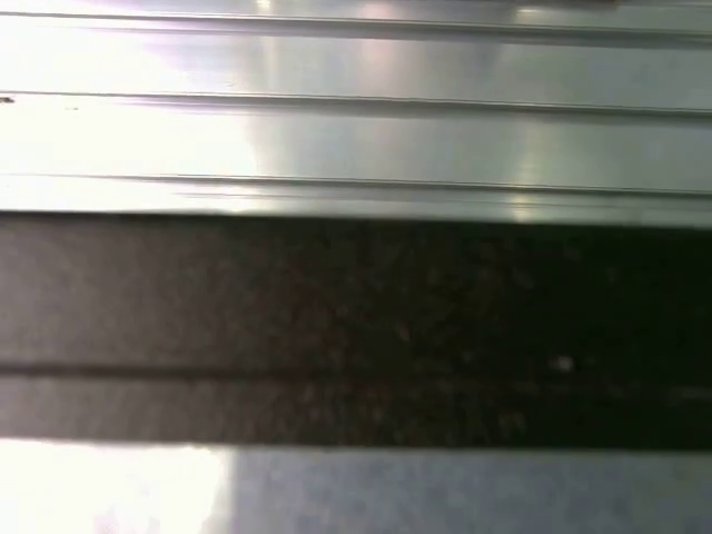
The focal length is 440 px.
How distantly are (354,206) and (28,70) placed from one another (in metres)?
0.172

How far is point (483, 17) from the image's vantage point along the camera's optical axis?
0.694 feet

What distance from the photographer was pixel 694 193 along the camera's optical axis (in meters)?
0.202

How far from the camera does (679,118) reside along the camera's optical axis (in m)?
0.208

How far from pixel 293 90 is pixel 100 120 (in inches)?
3.69

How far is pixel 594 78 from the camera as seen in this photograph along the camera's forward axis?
20.9cm

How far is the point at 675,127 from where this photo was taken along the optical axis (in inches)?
8.17

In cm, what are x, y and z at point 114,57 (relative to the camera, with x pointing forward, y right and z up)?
(21.1, -11.8, 10.5)

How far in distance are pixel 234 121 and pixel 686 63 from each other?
219mm

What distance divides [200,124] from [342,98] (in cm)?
6.9

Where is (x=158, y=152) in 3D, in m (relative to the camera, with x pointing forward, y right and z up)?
(0.208, -0.094, 0.057)

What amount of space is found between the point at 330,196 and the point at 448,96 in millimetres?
75

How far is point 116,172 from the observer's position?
20.7cm

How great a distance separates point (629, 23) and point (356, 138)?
145mm

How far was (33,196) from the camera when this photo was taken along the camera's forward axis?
20.5 cm

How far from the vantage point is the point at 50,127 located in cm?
20.9

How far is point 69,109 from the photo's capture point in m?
0.210

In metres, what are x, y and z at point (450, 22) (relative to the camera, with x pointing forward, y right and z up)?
(0.211, 0.045, 0.121)
